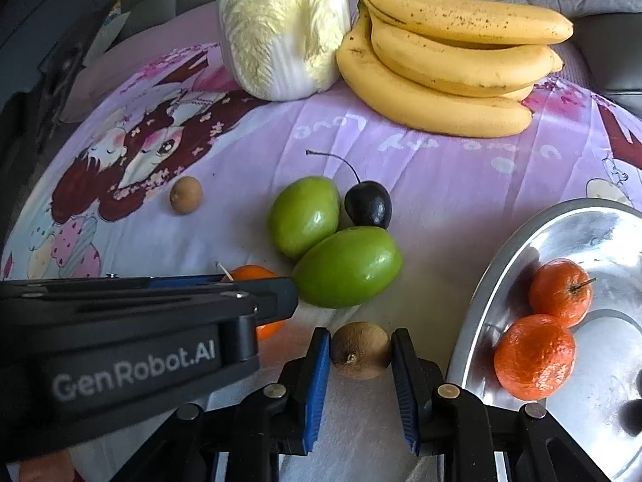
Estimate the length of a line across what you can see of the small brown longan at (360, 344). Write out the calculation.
Real span ≈ 2.4 cm
Endpoints: (360, 321), (360, 380)
Span in the image = 380 − 321 = 59 px
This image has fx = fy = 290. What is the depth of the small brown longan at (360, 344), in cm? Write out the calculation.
Distance = focal length × real span ÷ span in the image = 290 × 2.4 ÷ 59 = 11.8 cm
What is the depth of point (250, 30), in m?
0.149
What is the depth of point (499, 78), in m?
0.161
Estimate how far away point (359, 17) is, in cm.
18.1
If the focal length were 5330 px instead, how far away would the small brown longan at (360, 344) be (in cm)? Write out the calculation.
Distance = focal length × real span ÷ span in the image = 5330 × 2.4 ÷ 59 = 216.8 cm
